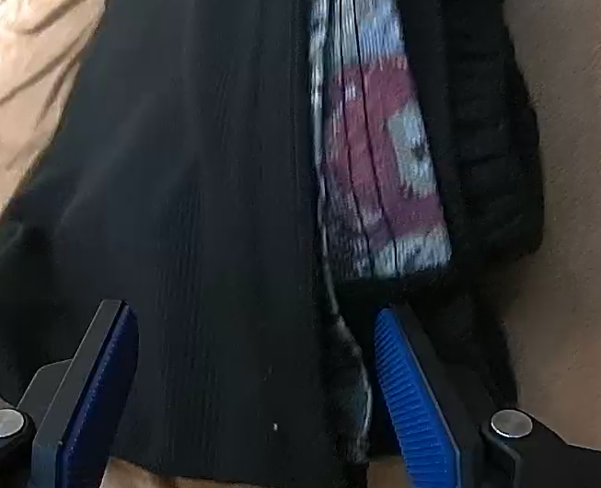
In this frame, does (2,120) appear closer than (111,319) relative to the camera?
No

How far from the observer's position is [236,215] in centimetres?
15.8

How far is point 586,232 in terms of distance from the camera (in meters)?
0.14

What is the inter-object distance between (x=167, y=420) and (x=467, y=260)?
0.11 metres

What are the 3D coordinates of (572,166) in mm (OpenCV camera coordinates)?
(73, -19, 144)

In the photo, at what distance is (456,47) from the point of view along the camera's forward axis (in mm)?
134

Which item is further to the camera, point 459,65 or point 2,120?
point 2,120

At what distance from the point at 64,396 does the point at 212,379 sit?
0.261 ft

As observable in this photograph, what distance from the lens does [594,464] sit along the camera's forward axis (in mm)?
77

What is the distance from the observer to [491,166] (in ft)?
0.41

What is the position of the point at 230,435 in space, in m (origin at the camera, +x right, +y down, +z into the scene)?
(-0.019, 0.053, 0.157)

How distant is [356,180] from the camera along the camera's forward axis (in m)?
0.13

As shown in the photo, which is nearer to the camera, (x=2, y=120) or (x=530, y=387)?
(x=530, y=387)

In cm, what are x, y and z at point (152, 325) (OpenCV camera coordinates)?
(-4.8, 2.7, 18.7)

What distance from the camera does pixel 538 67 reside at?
162 millimetres

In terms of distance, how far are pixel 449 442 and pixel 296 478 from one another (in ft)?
0.23

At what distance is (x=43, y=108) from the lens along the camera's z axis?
430mm

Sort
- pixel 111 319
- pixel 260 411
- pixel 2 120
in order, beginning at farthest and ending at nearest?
1. pixel 2 120
2. pixel 260 411
3. pixel 111 319

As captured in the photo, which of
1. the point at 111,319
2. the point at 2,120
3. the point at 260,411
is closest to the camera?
the point at 111,319

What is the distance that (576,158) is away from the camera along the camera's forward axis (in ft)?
0.47

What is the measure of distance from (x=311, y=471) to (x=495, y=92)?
0.330 ft

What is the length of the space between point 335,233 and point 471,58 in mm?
54

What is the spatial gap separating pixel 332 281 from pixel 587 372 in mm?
65
